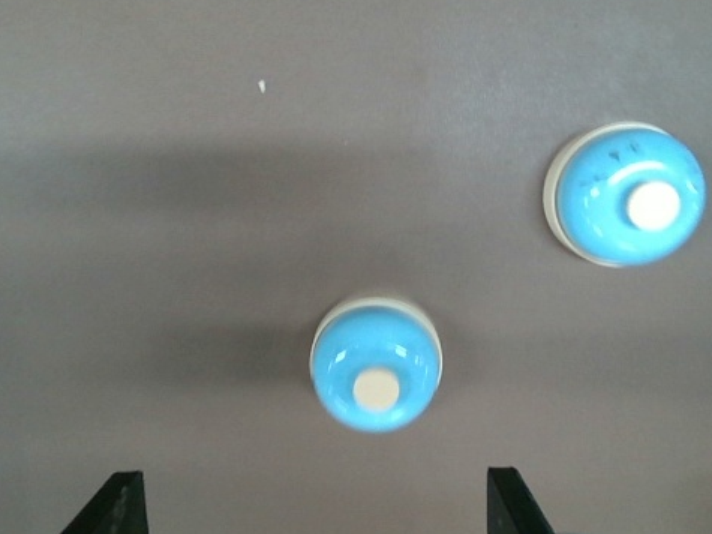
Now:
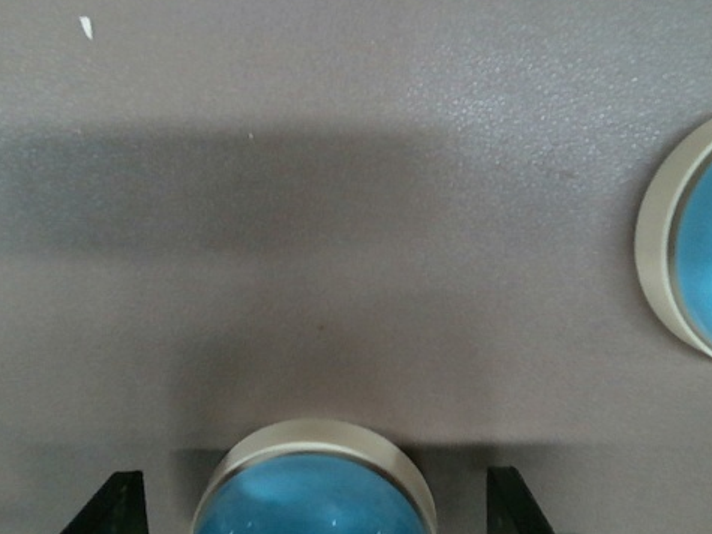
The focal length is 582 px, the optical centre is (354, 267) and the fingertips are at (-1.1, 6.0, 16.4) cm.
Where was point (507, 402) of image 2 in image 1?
[478, 285]
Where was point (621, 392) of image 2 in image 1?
[539, 279]
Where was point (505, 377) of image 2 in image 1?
[476, 272]
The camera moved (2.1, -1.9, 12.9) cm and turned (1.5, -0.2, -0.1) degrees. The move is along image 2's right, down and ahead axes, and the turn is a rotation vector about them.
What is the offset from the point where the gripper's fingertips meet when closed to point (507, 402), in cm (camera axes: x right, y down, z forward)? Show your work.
In image 1: (478, 285)
Lens distortion: small
Without the rotation = (478, 285) rotated by (-1.5, 0.2, 0.1) degrees = (480, 301)
Disparity in y = 301 − 402 = -101 px
Pixels from centre = 301 − 267 = 34 px
Depth = (focal length × move down − pixels from centre × move ahead) ÷ disparity = (582 × (-1.9) − 34 × 12.9) ÷ (-101) = (-1105.8 − 438.6) ÷ (-101) = -1544.4 ÷ (-101) = 15.3 cm
Right of the camera = (x − centre x) × depth ÷ focal length = (507 − 354) × 15.3 ÷ 582 = 4.0 cm
Down from the camera = (y − centre y) × depth ÷ focal length = (402 − 267) × 15.3 ÷ 582 = 3.5 cm
Offset = (right, down, depth) − fingertips = (4.0, 3.5, 15.3) − (-1.1, 6.0, 16.4) = (5.1, -2.5, -1.1) cm
Between the fingers? no
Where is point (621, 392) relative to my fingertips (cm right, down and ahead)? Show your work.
In image 1: (539, 279)
Lens distortion: small
Without the rotation = (539, 279) rotated by (-1.5, 0.2, 0.1) degrees = (541, 295)
Disparity in y = 295 − 392 = -97 px
Pixels from centre = 295 − 267 = 28 px
Depth = (focal length × move down − pixels from centre × move ahead) ÷ disparity = (582 × (-1.9) − 28 × 12.9) ÷ (-97) = (-1105.8 − 361.2) ÷ (-97) = -1467 ÷ (-97) = 15.1 cm
Right of the camera = (x − centre x) × depth ÷ focal length = (621 − 354) × 15.1 ÷ 582 = 6.9 cm
Down from the camera = (y − centre y) × depth ÷ focal length = (392 − 267) × 15.1 ÷ 582 = 3.2 cm
Offset = (right, down, depth) − fingertips = (6.9, 3.2, 15.1) − (-1.1, 6.0, 16.4) = (8.0, -2.8, -1.3) cm
Between the fingers? no
